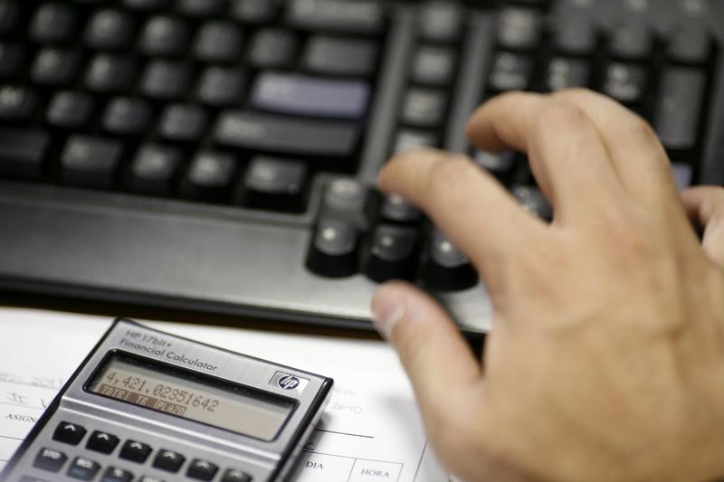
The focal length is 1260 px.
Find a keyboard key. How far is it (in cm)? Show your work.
Location: (286, 134)
Opposite edges: (215, 128), (357, 141)
Size in pixels = √((357 − 215)² + (141 − 128)²) = 143 px
Actual size ≈ 4.6 cm
Depth = focal length × actual size / size in pixels = 1260 × 4.6 / 143 = 40.5 cm
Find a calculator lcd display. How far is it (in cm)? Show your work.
Location: (192, 397)
Opposite edges: (98, 373), (286, 419)
Size in pixels = √((286 − 98)² + (419 − 373)²) = 194 px
Actual size ≈ 5.6 cm
Depth = focal length × actual size / size in pixels = 1260 × 5.6 / 194 = 36.4 cm
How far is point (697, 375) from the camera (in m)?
0.333
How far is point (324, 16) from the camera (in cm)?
43.4
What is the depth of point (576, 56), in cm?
41.5
